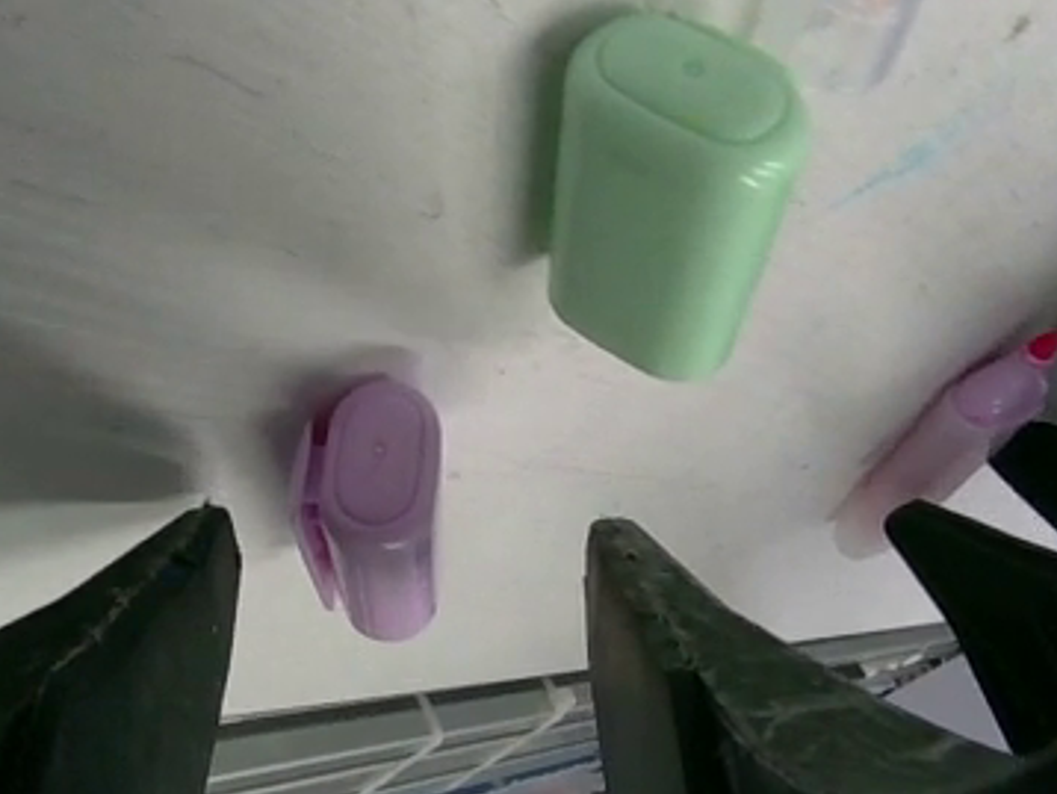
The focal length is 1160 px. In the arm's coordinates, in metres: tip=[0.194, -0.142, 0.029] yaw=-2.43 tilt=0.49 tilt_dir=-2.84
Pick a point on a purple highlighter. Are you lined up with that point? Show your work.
Purple highlighter: at (367, 464)
Going straight down, the gripper lands at: (405, 539)
Gap right in the image ~ -0.002 m
Gap up in the image ~ 0.012 m
Image right, in the arm's axes = (cos(yaw), sin(yaw)) = (cos(-2.43), sin(-2.43)) = (-0.757, -0.653)
Image up, in the arm's axes = (-sin(yaw), cos(yaw)) = (0.653, -0.757)
Move = gap right * image right + gap up * image up = -0.002 * (-0.757, -0.653) + 0.012 * (0.653, -0.757) = (0.009, -0.008) m
Goal = tip + move = (0.194, -0.142) + (0.009, -0.008) = (0.203, -0.150) m
Length of the move = sqrt(0.009**2 + (-0.008)**2) = 0.012 m
Lined up (within 0.02 m)? 0.012 < 0.02, so yes
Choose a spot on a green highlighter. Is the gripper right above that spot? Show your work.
Green highlighter: at (683, 119)
Going straight down, the gripper lands at: (405, 539)
Gap right in the image ~ 0.030 m
Gap up in the image ~ 0.062 m
Image right, in the arm's axes = (cos(yaw), sin(yaw)) = (cos(-2.43), sin(-2.43)) = (-0.757, -0.653)
Image up, in the arm's axes = (-sin(yaw), cos(yaw)) = (0.653, -0.757)
Move = gap right * image right + gap up * image up = 0.030 * (-0.757, -0.653) + 0.062 * (0.653, -0.757) = (0.018, -0.067) m
Goal = tip + move = (0.194, -0.142) + (0.018, -0.067) = (0.212, -0.209) m
Length of the move = sqrt(0.018**2 + (-0.067)**2) = 0.069 m
Lined up (within 0.02 m)? 0.069 >= 0.02, so no
